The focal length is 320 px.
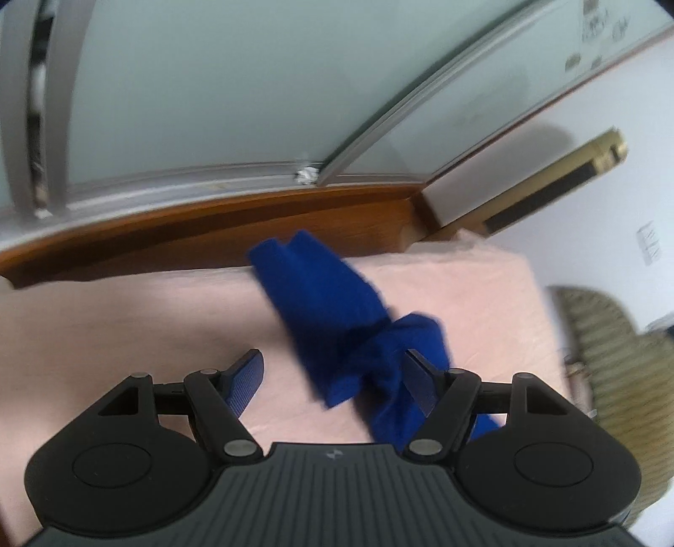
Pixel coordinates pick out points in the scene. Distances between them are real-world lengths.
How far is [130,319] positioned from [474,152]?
59.03 inches

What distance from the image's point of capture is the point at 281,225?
3.000 feet

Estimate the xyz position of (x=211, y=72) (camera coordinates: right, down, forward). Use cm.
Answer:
(-17.8, -30.1, 35.9)

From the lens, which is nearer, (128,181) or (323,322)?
(323,322)

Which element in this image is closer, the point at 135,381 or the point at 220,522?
the point at 220,522

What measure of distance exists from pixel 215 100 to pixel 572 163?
112.4cm

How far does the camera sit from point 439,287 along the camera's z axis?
29.2 centimetres

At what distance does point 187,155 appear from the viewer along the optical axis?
0.510 m

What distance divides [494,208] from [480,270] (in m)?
0.835

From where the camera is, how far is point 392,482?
0.163 ft

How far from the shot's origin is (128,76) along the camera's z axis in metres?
0.278

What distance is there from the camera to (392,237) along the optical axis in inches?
48.99

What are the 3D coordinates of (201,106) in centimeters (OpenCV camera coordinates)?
(-21.2, -27.6, 41.6)

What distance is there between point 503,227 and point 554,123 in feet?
1.887

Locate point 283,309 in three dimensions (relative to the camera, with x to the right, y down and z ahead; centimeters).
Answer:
(-2.8, 1.7, 17.3)

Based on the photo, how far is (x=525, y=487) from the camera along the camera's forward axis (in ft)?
0.137

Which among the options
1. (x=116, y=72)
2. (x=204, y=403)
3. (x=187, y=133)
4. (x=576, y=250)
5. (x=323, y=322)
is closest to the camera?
(x=204, y=403)

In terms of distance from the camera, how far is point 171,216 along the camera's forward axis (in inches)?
22.85

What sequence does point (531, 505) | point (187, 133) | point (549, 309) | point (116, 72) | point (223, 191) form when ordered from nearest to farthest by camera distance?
point (531, 505), point (116, 72), point (187, 133), point (223, 191), point (549, 309)

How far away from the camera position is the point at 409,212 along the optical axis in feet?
4.648

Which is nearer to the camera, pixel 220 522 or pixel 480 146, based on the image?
pixel 220 522

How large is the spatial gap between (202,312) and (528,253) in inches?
57.71

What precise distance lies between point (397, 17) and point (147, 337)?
0.573 metres
